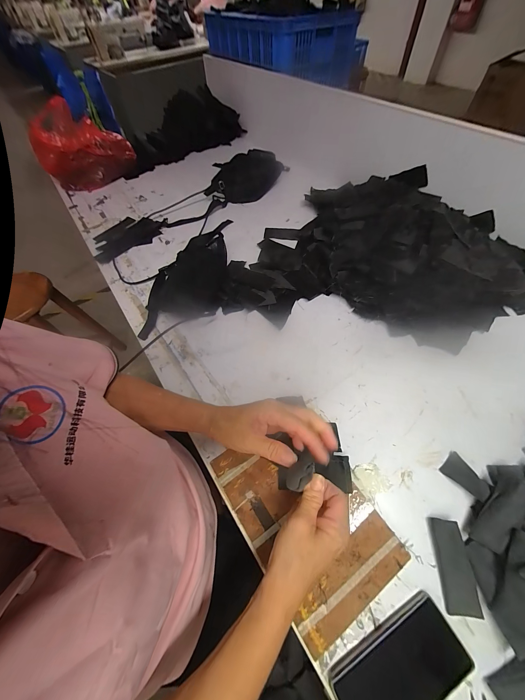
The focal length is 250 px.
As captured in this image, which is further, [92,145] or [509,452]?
[92,145]

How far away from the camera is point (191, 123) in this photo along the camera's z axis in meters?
1.180

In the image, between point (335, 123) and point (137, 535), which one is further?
point (335, 123)

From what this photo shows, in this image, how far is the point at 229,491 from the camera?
1.322 ft

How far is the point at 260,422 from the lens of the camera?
0.264 m

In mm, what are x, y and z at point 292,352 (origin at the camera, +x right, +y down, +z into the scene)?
(67, 5, 554)

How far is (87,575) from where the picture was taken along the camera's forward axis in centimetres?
18.4

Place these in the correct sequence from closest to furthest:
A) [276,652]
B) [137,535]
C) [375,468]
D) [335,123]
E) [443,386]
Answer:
1. [276,652]
2. [137,535]
3. [375,468]
4. [443,386]
5. [335,123]

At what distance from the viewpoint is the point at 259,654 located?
0.207m

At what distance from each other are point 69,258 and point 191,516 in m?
2.449

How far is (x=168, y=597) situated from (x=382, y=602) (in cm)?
27.7

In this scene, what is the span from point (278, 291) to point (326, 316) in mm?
138

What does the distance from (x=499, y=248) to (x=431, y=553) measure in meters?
0.662

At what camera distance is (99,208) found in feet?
3.121

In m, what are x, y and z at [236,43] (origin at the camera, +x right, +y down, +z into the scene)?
(-0.112, -1.307, 1.067)

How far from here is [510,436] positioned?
1.429ft

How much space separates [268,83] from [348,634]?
160.6cm

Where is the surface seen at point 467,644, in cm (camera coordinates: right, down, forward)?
(25.1, 35.9, 30.6)

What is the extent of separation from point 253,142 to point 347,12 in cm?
53.1

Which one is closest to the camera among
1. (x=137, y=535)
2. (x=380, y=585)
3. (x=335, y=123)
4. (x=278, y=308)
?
(x=137, y=535)

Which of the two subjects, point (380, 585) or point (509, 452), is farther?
point (509, 452)

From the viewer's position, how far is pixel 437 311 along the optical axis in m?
0.555

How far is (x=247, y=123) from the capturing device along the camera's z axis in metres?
1.200
